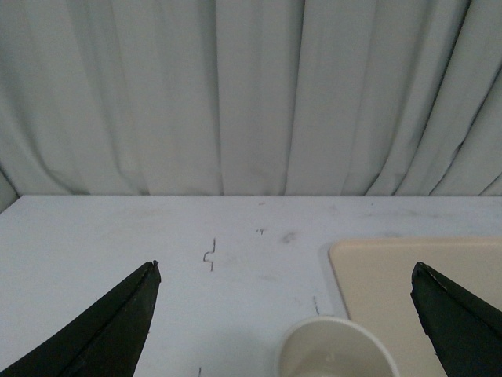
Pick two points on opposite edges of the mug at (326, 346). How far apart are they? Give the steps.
Actual size ≈ 8.5 cm
Opposite edges: (281, 346), (383, 346)
Size in pixels = 383 - 281 = 102 px
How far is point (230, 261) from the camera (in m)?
0.463
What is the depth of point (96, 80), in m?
0.471
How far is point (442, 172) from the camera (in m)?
0.575
